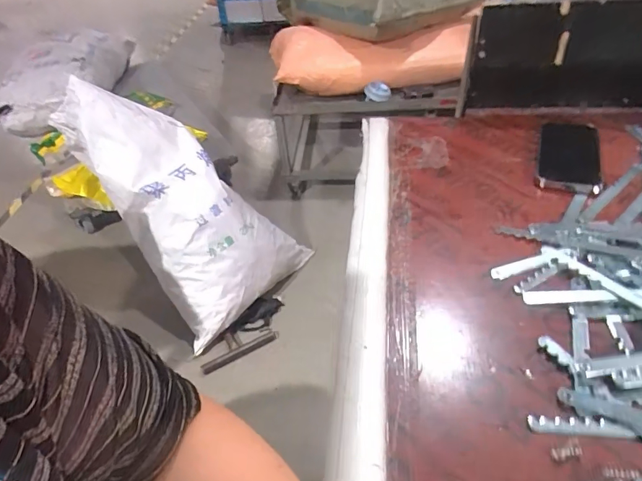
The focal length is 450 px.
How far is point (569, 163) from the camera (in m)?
0.583
